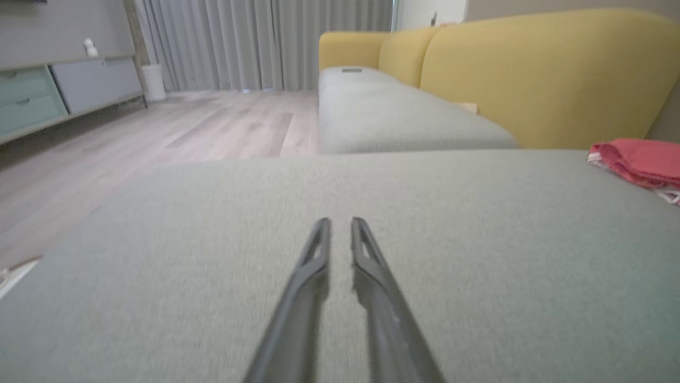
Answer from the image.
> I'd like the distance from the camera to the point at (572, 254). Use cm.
25.8 cm
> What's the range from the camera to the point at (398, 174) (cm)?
40.1 cm
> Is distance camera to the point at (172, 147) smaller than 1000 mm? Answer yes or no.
No
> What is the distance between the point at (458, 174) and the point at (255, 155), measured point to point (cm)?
129.9 cm
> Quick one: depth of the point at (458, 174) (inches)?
15.8 in
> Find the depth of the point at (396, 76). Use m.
2.046 m
